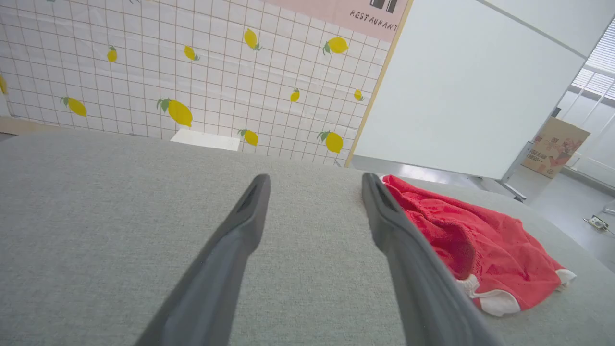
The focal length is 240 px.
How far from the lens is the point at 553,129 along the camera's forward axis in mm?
2065

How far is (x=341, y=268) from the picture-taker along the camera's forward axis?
9.59 inches

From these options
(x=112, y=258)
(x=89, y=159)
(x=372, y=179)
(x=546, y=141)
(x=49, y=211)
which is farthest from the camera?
(x=546, y=141)

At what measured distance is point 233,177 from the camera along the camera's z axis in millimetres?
336

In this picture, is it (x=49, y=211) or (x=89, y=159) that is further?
(x=89, y=159)

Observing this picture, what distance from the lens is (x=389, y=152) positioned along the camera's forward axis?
1.257 m

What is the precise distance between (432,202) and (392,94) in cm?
86.9

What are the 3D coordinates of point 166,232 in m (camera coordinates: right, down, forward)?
(-0.137, 0.067, 0.229)

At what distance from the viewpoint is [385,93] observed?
1081 millimetres

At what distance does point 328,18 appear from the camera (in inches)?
29.29

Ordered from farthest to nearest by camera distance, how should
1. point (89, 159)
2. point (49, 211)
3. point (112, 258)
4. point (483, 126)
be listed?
point (483, 126)
point (89, 159)
point (49, 211)
point (112, 258)

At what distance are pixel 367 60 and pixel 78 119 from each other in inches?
41.02

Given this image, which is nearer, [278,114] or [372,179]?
[372,179]

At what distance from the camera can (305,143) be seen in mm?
963

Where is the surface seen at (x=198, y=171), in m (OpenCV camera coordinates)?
(-0.151, 0.009, 0.329)

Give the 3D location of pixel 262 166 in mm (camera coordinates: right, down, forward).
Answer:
(-72, 3, 389)

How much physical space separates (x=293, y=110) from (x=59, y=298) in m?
0.795

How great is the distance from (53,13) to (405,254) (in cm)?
105.0

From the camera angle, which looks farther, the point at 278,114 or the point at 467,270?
the point at 278,114

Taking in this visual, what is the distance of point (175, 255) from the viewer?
0.210 metres

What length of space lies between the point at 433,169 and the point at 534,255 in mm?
1181

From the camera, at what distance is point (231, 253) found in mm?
71

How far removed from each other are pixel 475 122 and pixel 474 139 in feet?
0.367
